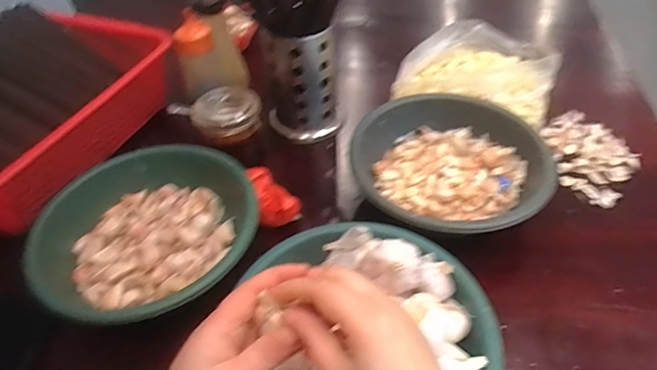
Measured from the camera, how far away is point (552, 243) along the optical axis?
20.50 inches

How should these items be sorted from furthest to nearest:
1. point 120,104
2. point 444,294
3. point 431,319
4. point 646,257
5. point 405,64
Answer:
point 405,64
point 120,104
point 646,257
point 444,294
point 431,319

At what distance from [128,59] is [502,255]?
65.9cm

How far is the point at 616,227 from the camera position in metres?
0.53

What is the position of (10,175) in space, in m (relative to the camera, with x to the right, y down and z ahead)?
(-0.331, -0.009, 0.468)

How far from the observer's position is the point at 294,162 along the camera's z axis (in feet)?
2.19

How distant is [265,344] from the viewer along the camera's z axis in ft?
0.94

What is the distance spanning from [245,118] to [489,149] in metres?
0.32

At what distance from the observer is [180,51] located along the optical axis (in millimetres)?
609

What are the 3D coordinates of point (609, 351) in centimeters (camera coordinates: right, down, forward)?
(26.8, 15.9, 42.9)

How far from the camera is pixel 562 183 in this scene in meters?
0.58

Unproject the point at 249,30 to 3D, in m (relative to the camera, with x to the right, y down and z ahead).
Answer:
(-0.153, -0.299, 0.868)

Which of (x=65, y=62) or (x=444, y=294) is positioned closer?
(x=444, y=294)

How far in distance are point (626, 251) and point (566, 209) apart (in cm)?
7.8

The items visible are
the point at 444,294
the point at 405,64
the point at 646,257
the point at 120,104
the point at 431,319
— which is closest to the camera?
the point at 431,319

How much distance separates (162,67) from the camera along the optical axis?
62.0 cm

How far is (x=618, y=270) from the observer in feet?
1.61

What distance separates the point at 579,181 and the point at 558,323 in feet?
0.70

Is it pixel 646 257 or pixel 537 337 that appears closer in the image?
pixel 537 337

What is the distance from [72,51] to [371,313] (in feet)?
2.16

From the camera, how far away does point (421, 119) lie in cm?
61.3

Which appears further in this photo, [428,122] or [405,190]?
[428,122]

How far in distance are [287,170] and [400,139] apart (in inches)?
6.70
